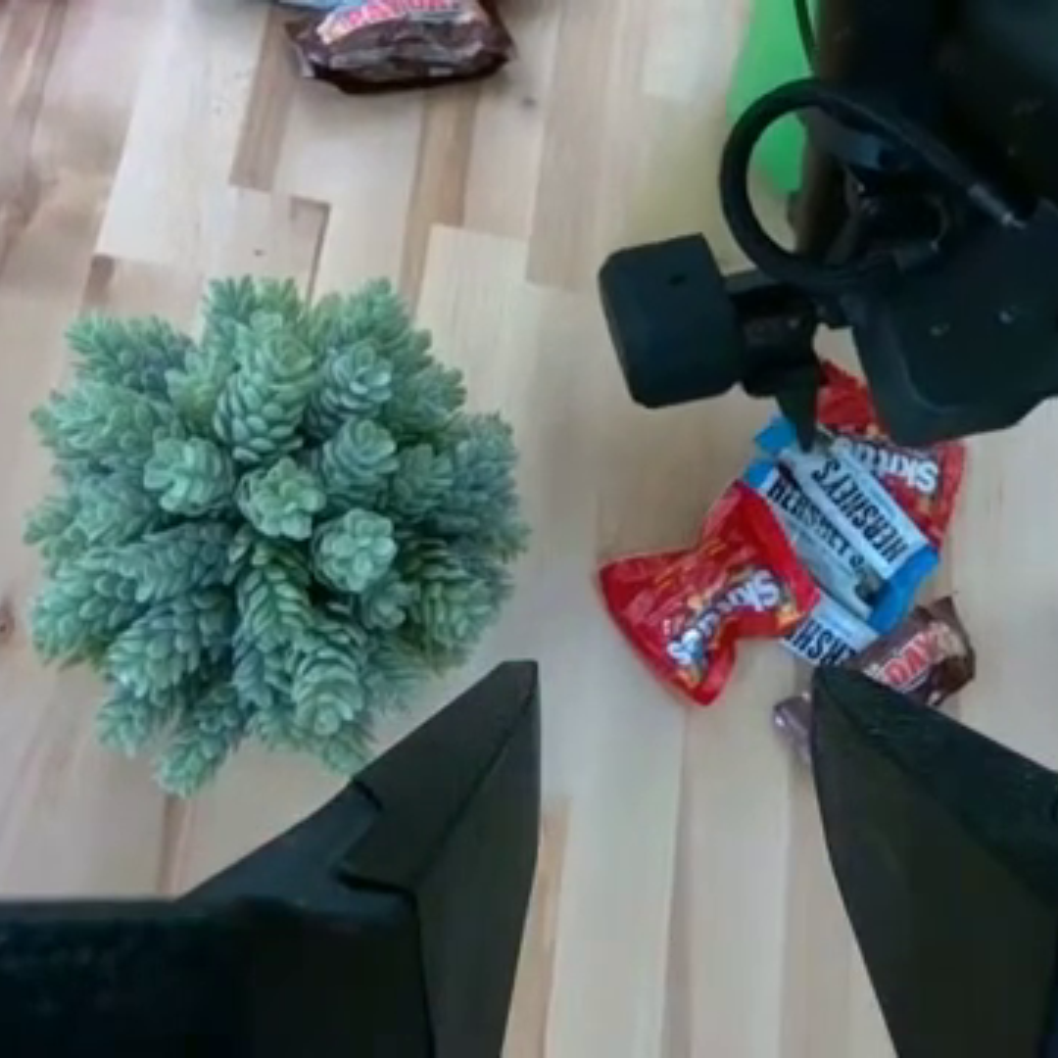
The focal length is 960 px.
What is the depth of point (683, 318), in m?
0.308
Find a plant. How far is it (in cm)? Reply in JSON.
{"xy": [274, 530], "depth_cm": 24.0}
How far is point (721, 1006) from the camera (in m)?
0.363
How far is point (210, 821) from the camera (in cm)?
34.3
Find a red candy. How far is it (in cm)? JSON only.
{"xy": [697, 598], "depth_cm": 37.9}
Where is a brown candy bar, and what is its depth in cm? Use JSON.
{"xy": [412, 48], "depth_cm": 42.0}
